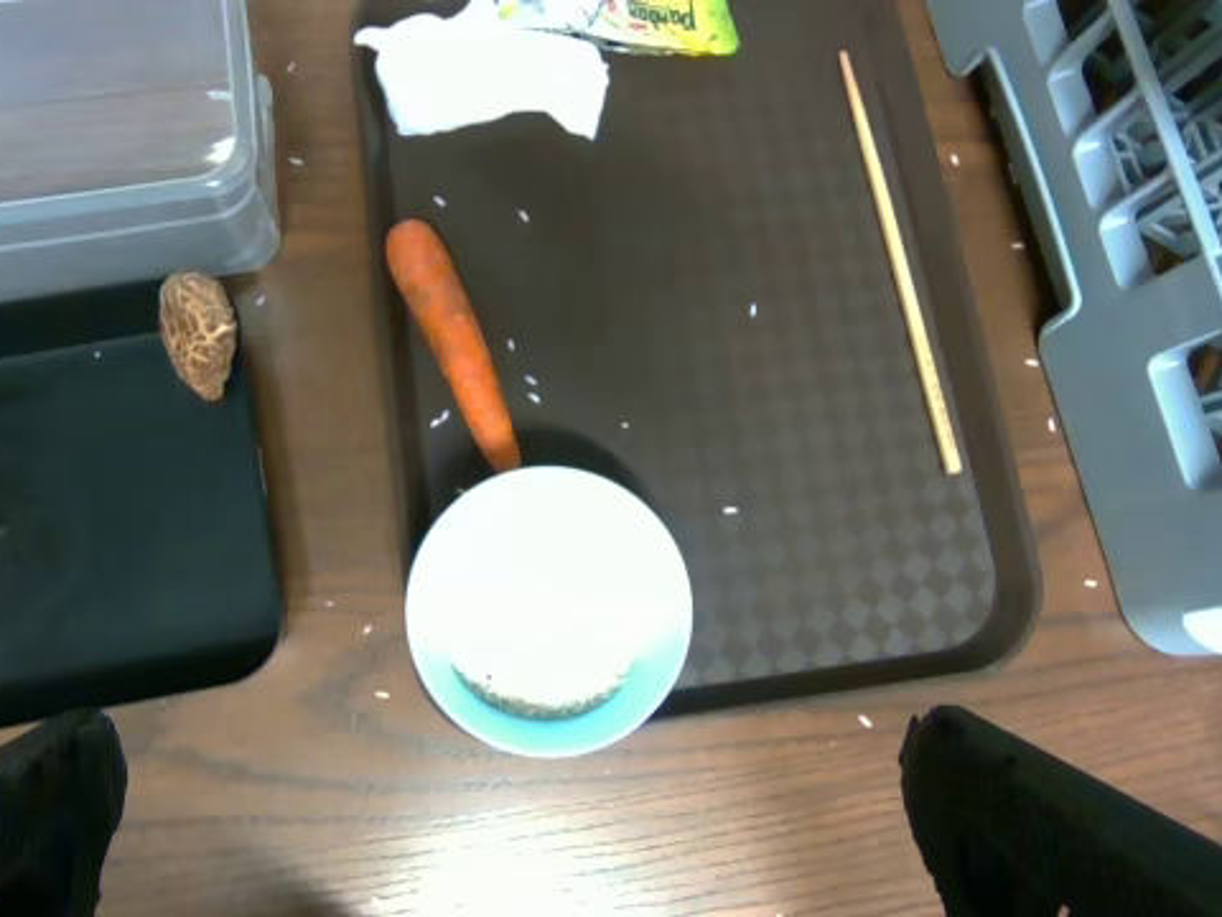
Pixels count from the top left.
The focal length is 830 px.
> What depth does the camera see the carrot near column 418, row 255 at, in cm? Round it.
Looks like 40 cm.
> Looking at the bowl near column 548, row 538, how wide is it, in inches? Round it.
roughly 5 in
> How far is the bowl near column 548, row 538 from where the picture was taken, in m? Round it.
Roughly 0.37 m from the viewpoint.
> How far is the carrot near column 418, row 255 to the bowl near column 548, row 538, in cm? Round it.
About 15 cm apart.
